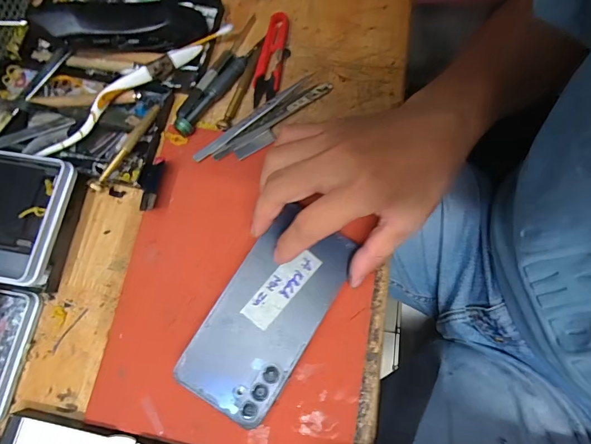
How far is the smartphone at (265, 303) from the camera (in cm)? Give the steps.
Opposite edges: (339, 233), (221, 412)
Actual size across the line of sight ≈ 16.2 cm
Size in pixels = sqrt((339 - 221)^2 + (412 - 233)^2) = 214 px
Focal length ≈ 360 px
Distance from the camera = focal length * actual size / size in pixels = 360 * 16.2 / 214 = 27.3 cm
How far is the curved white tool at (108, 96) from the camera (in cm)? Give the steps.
Opposite edges: (37, 155), (190, 45)
Actual size across the line of sight ≈ 16.9 cm
Size in pixels = sqrt((190 - 37)^2 + (155 - 45)^2) = 188 px
Distance from the camera = focal length * actual size / size in pixels = 360 * 16.9 / 188 = 32.4 cm
